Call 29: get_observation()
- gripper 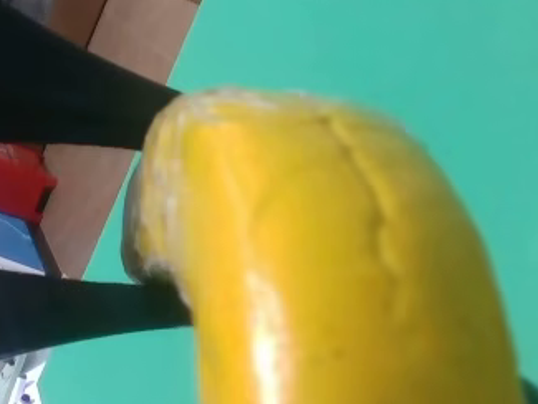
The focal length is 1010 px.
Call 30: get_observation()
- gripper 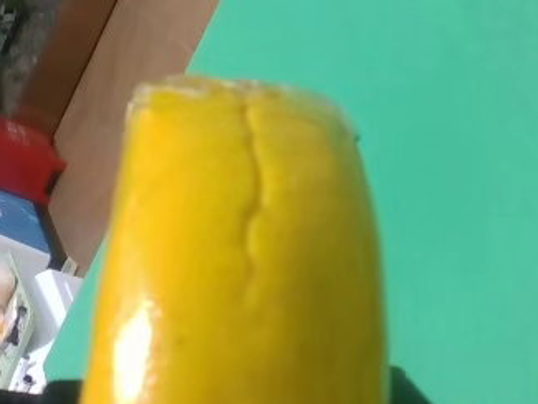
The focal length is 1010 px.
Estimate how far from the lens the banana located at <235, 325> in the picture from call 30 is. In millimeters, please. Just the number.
78
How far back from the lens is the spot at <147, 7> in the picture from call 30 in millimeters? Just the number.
3581
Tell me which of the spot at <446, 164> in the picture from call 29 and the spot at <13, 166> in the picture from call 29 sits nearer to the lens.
spot at <446, 164> in the picture from call 29
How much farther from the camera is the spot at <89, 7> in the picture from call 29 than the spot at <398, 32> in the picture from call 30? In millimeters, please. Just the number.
3733
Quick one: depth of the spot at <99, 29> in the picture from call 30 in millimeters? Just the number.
4115
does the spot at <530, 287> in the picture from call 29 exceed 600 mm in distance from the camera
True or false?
False.
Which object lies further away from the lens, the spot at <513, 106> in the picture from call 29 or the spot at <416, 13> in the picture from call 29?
spot at <416, 13> in the picture from call 29
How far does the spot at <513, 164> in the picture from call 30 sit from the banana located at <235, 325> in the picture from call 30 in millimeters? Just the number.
318
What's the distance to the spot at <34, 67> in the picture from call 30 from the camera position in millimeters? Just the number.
3976
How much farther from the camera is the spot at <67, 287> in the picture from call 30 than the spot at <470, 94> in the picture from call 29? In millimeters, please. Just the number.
1296
